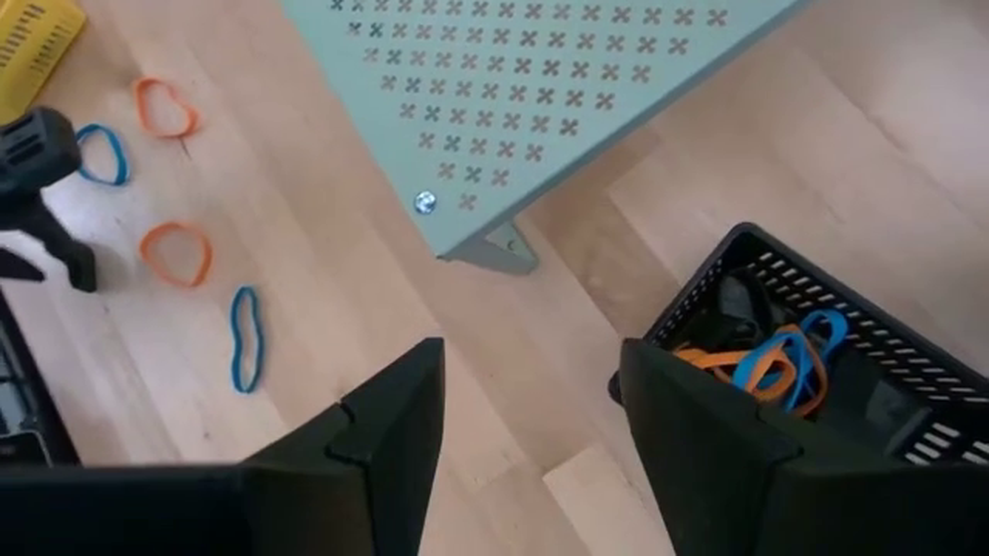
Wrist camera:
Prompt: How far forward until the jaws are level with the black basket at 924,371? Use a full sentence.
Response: Projected onto the approach axis, the distance from the fingertips to the black basket at 924,371 comes to 0.114 m.

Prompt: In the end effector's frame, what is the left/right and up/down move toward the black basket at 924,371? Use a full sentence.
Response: Aligning the claw with the black basket at 924,371 in the gripper's own frame takes 0.199 m to the right and 0.073 m down.

